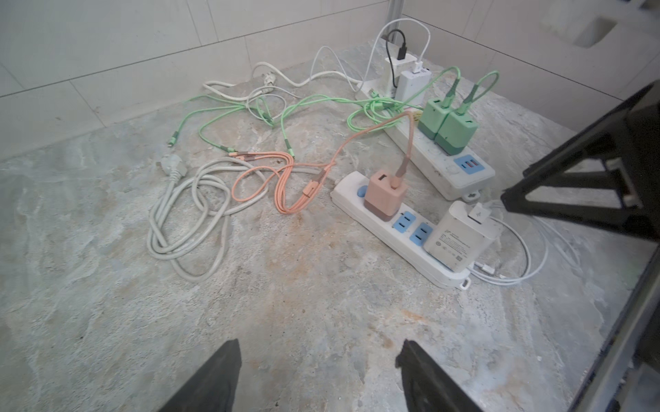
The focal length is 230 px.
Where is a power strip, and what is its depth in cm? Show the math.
Position in the image: (404, 233)
Edges: (392, 248), (420, 214)
Apparent size = √((420 − 392)² + (248 − 214)²) = 44 px
Actual size ≈ 5.7 cm
Distance from the camera = focal length × actual size ÷ apparent size = 230 × 5.7 ÷ 44 = 29.8 cm
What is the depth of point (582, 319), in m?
0.252
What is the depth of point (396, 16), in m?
0.677
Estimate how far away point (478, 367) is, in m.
0.227
